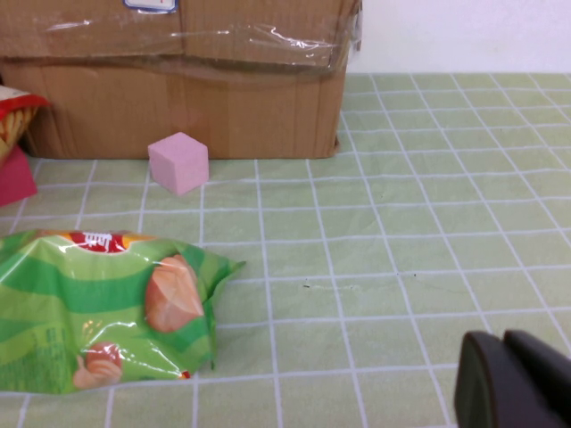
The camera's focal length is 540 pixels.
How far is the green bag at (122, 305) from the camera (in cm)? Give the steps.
Real size ≈ 8.9 cm
Edges: (122, 234), (122, 381)
Size in pixels = 381 − 234 = 147 px
Distance from the camera = focal length × real size ÷ size in pixels = 540 × 8.9 ÷ 147 = 32.7 cm
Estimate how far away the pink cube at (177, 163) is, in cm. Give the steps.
Real size ≈ 5.5 cm
Edges: (152, 175), (207, 151)
Size in pixels = √((207 − 152)² + (175 − 151)²) = 60 px
Distance from the camera = focal length × real size ÷ size in pixels = 540 × 5.5 ÷ 60 = 49.5 cm
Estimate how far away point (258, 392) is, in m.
0.331
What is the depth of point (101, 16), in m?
0.404
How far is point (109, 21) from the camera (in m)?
0.407
